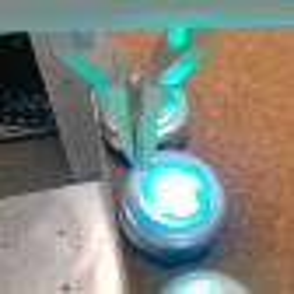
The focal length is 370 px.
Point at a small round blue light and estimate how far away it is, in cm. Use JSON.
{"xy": [173, 194], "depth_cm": 21.9}
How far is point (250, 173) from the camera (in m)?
0.280
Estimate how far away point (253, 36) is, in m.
0.365
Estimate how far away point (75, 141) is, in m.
1.511
